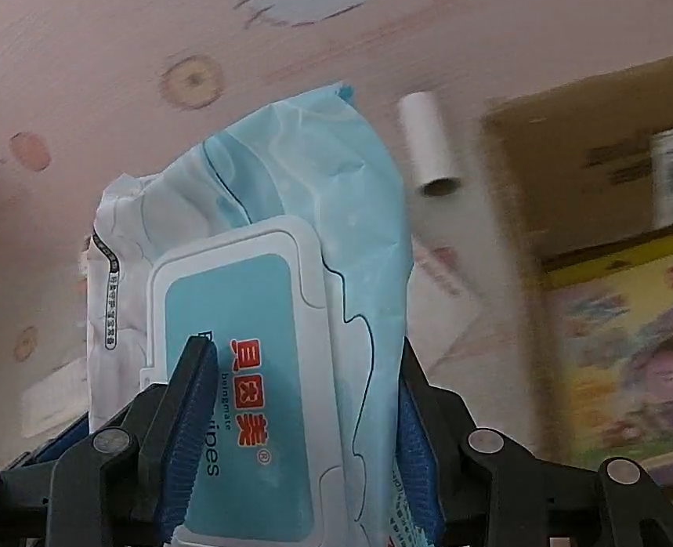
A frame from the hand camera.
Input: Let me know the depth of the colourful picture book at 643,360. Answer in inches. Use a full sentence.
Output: In this image, the depth of the colourful picture book at 643,360 is roughly 11.6 in.
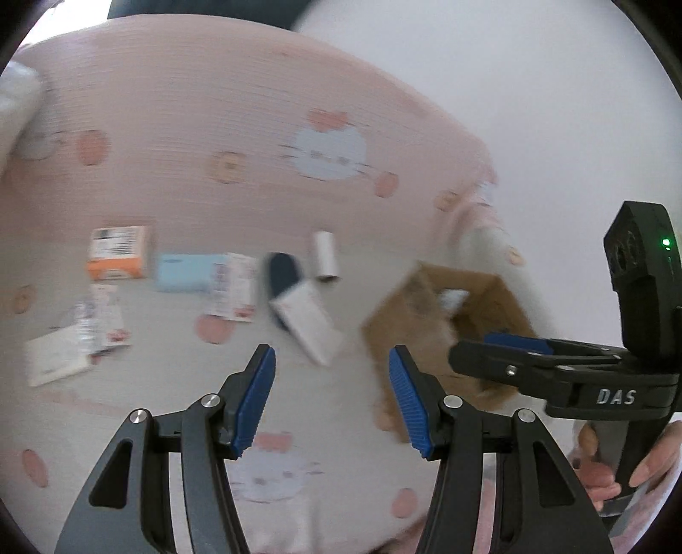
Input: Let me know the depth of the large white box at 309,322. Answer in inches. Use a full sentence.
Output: In this image, the depth of the large white box at 309,322 is roughly 17.4 in.
